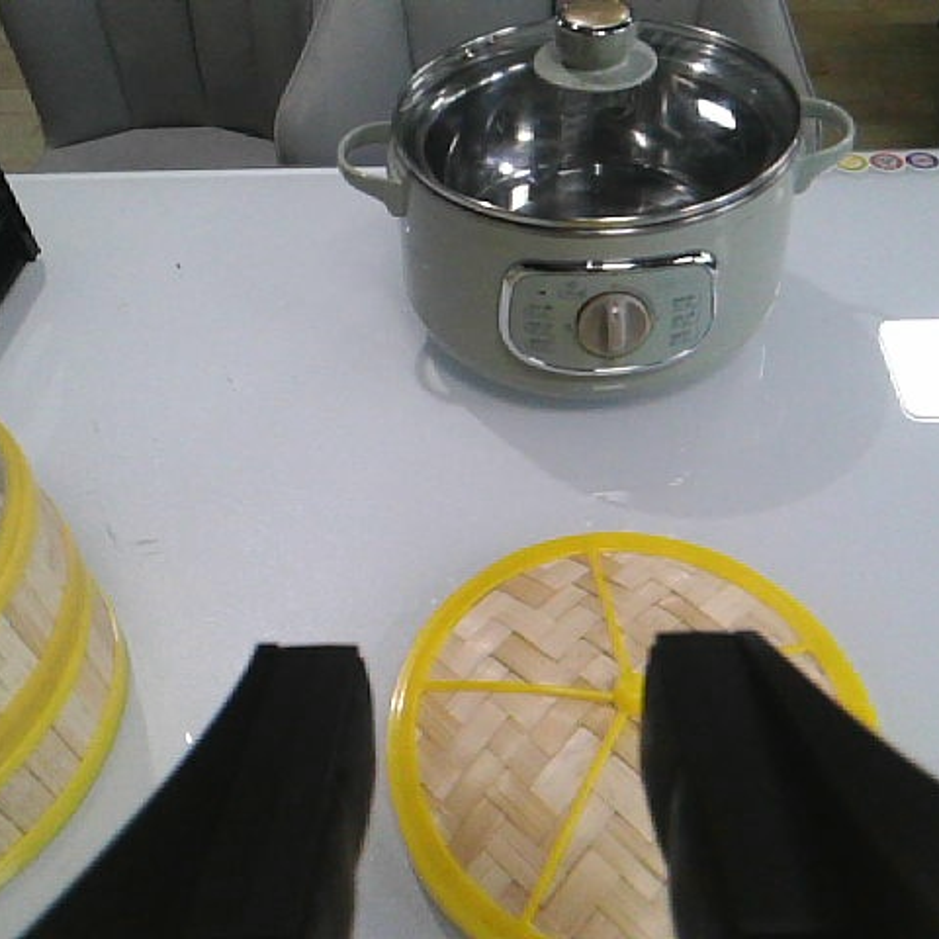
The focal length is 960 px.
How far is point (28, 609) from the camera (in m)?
0.39
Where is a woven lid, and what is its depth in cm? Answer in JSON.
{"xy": [517, 699], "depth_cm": 43.8}
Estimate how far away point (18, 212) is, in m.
0.72
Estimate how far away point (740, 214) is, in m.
0.52
